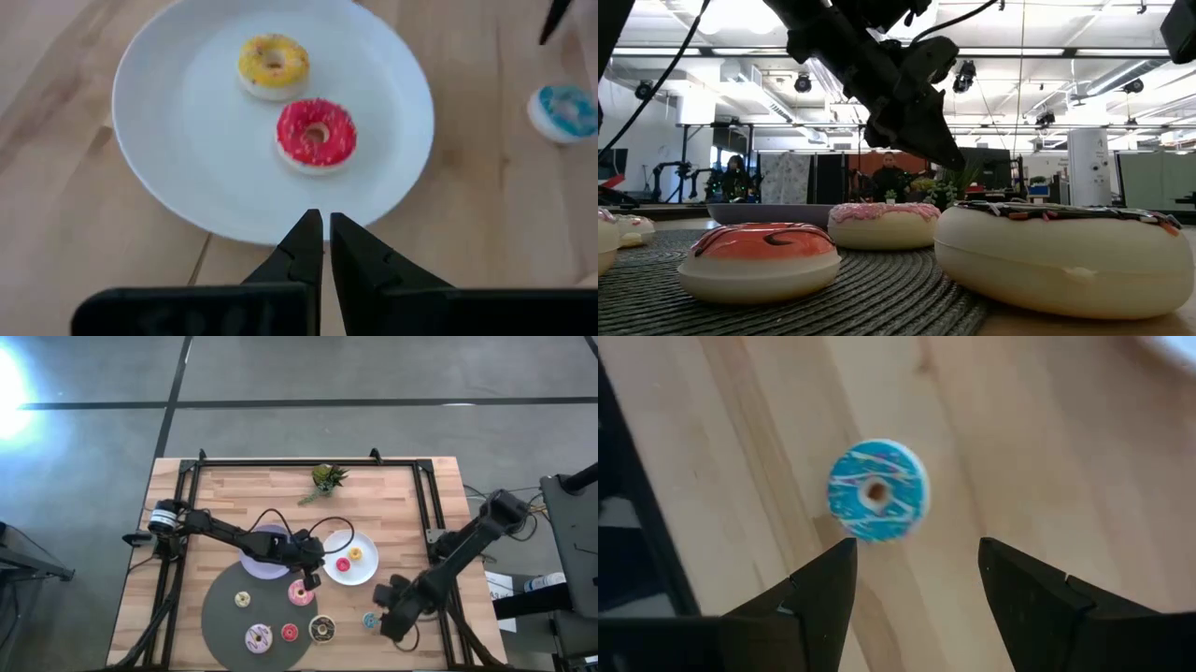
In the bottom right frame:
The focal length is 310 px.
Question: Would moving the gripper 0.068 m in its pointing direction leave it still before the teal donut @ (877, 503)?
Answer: no

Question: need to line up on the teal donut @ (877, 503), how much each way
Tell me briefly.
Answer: Approximately 0.019 m left and 0.008 m up.

